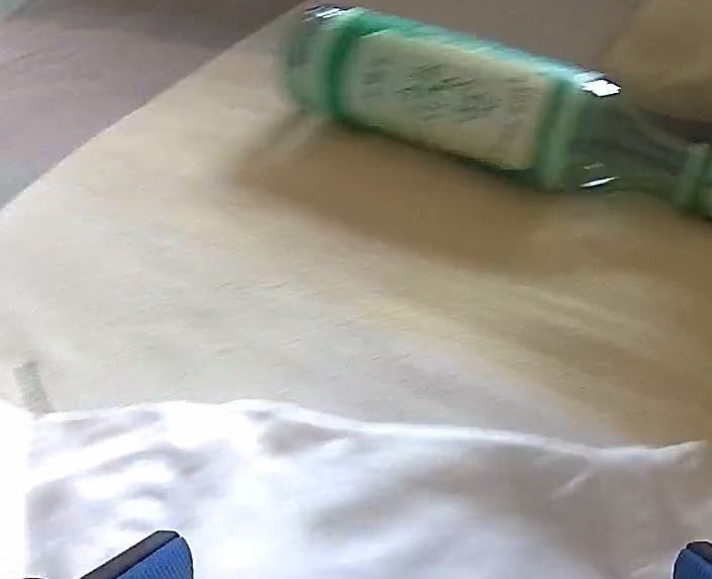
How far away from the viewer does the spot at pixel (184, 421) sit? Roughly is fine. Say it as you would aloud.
twenty-three centimetres
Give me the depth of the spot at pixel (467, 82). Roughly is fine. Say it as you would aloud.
twenty-eight centimetres
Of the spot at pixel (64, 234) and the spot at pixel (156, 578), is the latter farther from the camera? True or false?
false
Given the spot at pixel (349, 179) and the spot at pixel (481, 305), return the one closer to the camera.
the spot at pixel (481, 305)
